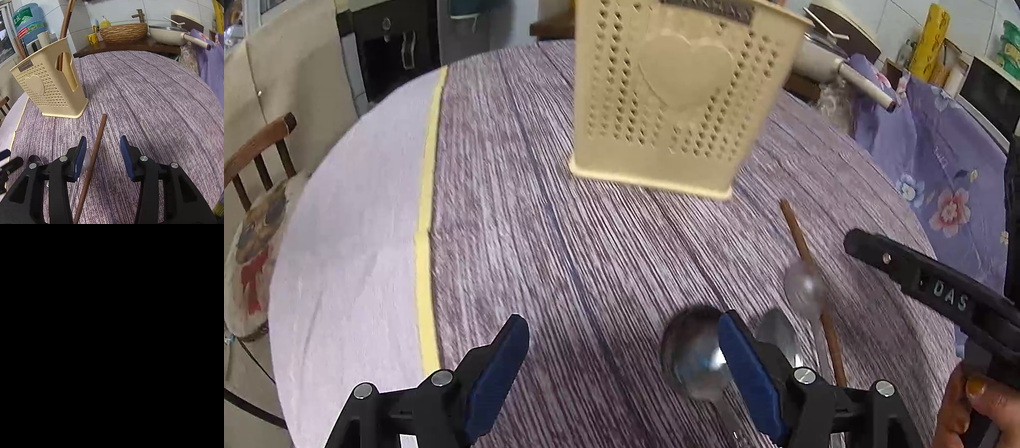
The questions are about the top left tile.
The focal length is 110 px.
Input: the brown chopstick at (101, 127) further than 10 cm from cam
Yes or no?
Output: yes
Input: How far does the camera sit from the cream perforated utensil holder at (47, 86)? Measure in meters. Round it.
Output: about 0.16 m
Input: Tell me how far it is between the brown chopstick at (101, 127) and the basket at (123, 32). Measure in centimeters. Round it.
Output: about 65 cm
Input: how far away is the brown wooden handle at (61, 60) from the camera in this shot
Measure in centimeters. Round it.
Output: about 14 cm
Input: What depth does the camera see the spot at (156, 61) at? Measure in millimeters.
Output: about 347 mm
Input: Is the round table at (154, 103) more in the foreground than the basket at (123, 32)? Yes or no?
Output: yes
